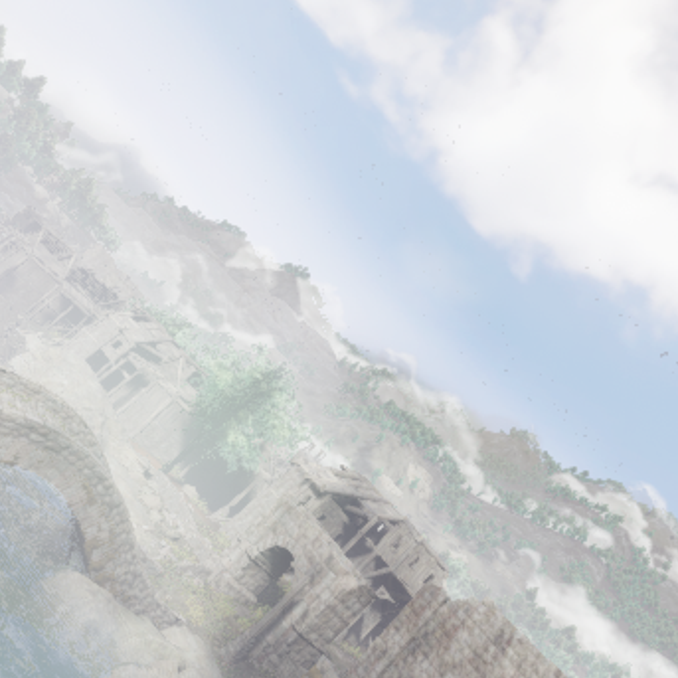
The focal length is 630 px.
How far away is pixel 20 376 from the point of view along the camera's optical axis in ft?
84.7

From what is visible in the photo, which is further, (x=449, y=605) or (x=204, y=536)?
(x=204, y=536)

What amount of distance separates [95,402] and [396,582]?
27454 mm

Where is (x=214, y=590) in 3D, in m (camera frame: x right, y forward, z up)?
(-6.65, 35.58, -13.54)

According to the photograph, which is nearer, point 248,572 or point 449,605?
point 449,605

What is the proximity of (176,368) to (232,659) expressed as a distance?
35.8 meters

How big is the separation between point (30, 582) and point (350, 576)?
14.8 m

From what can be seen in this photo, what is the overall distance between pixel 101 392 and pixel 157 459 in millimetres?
7972

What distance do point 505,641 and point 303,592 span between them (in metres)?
10.8

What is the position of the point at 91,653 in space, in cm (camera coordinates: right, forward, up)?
(-900, 2453, -1150)

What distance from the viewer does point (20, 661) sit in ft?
69.2

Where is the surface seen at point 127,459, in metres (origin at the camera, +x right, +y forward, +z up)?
(-14.32, 44.68, -8.14)

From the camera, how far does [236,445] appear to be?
53.4 metres

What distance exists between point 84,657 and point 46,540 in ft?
19.8

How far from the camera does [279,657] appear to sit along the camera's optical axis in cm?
3179

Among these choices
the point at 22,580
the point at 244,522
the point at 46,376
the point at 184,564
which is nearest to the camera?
the point at 22,580

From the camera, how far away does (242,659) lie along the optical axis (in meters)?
30.5

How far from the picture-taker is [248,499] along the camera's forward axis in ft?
213

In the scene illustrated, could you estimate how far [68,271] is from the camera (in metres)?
81.6

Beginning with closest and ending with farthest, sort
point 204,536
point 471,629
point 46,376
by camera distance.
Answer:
point 471,629 < point 204,536 < point 46,376

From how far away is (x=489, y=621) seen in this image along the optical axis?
27836 mm

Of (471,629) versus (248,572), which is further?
(248,572)

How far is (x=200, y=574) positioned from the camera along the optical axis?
117 ft
